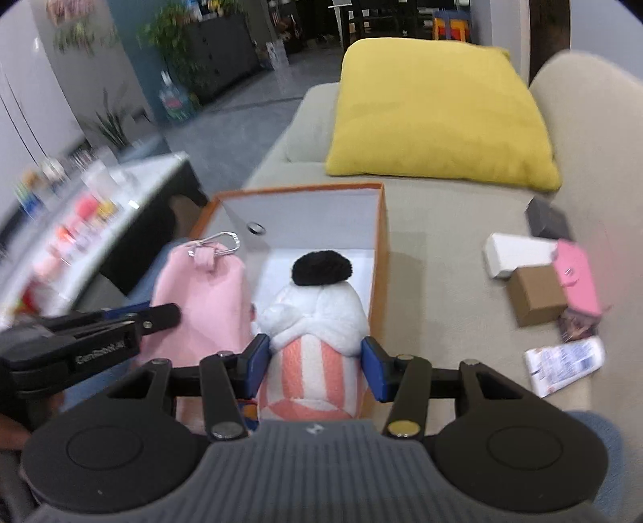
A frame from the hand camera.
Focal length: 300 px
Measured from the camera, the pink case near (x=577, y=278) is 27.8 cm away.
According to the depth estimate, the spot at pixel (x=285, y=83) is 259.0 cm from the camera.
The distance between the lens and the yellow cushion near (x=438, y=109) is 43.2 cm.
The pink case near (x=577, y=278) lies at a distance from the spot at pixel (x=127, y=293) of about 95.3 cm.
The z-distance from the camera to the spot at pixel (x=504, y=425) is 5.2 cm.
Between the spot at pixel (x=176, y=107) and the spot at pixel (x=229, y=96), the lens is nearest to the spot at pixel (x=176, y=107).
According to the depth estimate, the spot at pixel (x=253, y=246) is 42.1 cm from the camera.
